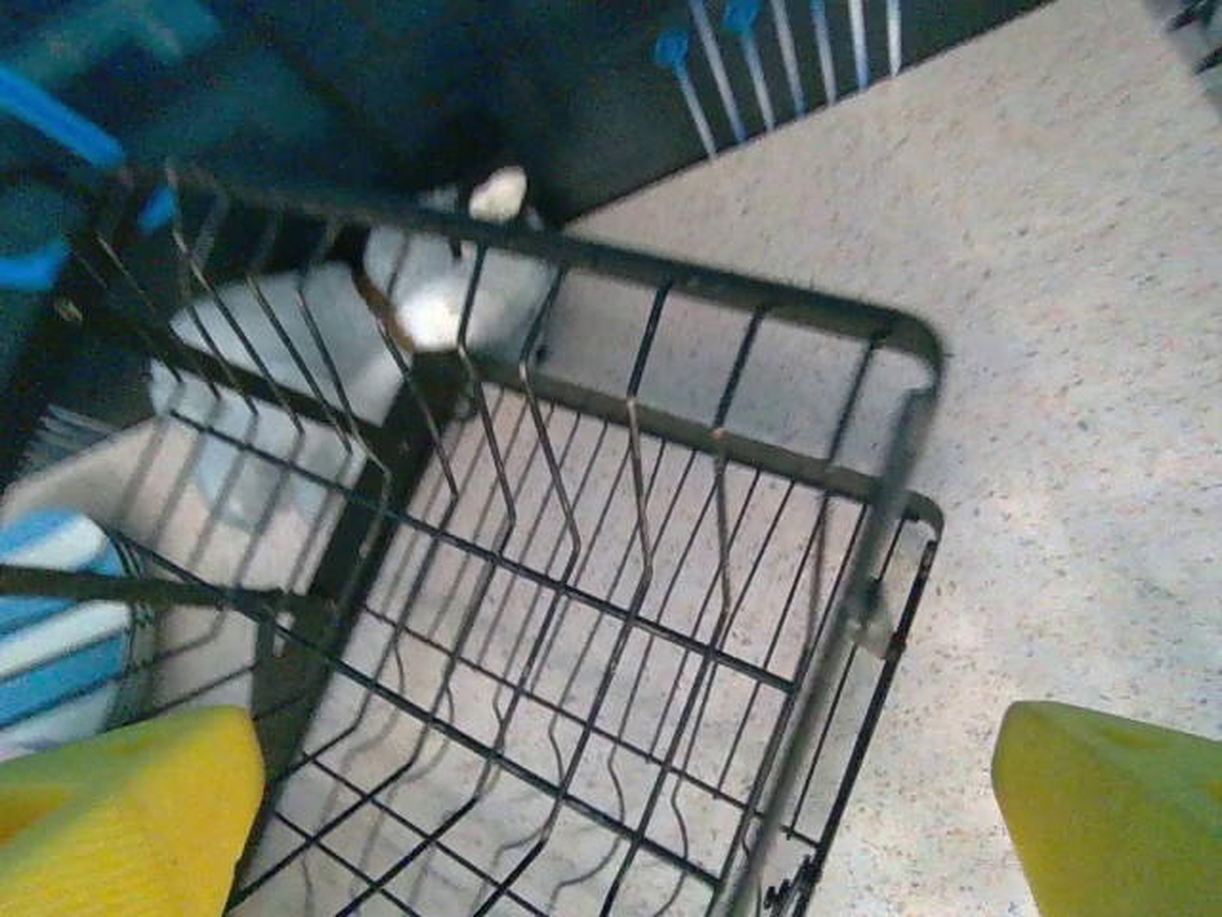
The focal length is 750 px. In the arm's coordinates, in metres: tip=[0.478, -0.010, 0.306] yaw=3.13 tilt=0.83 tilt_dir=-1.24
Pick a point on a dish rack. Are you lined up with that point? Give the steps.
Dish rack: at (566, 667)
Going straight down, the gripper lands at: (840, 713)
Error right in the picture ≈ -0.141 m
Error up in the picture ≈ 0.024 m
Picture right, in the arm's axes = (cos(yaw), sin(yaw)) = (cos(3.13), sin(3.13)) = (-1.000, 0.012)
Picture up, in the arm's axes = (-sin(yaw), cos(yaw)) = (-0.012, -1.000)
Move = error right × picture right + error up × picture up = -0.141 × (-1.000, 0.012) + 0.024 × (-0.012, -1.000) = (0.141, -0.026) m
New position = tip + move = (0.478, -0.010) + (0.141, -0.026) = (0.619, -0.036) m
Distance to move = √(0.141² + (-0.026)²) = 0.143 m
Lined up (within 0.02 m)? 0.143 ≥ 0.02, so no
